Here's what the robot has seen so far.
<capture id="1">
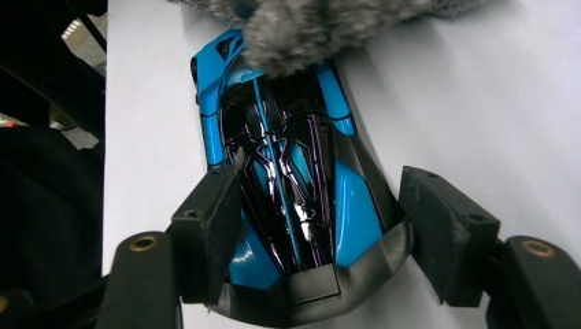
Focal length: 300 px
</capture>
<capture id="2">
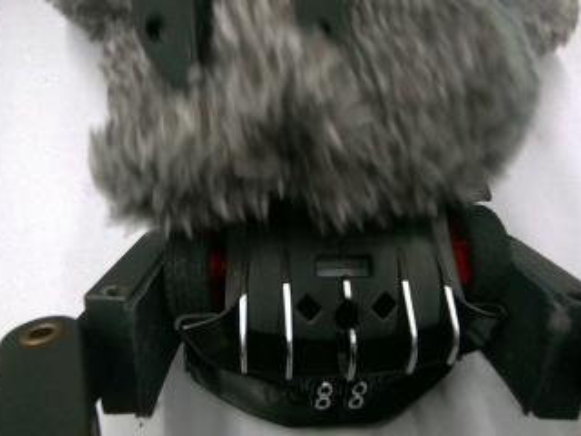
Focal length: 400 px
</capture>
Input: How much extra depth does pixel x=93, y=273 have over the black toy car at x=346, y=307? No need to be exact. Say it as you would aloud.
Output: Four centimetres.
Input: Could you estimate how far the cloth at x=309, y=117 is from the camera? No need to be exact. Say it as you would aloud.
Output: Five centimetres.
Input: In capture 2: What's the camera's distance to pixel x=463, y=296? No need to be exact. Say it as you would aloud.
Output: Seven centimetres.
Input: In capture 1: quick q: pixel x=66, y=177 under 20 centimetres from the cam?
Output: No.
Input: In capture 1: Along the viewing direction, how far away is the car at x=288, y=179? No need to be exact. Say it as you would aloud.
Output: Nine centimetres.
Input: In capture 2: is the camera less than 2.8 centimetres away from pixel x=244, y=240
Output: No.
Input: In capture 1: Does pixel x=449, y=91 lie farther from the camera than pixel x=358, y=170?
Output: Yes.
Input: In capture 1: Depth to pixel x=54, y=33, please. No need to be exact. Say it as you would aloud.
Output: Thirty-five centimetres.
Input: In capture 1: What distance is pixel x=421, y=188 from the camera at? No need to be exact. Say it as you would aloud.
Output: Eight centimetres.
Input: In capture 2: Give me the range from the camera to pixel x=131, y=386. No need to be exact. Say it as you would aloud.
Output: Six centimetres.
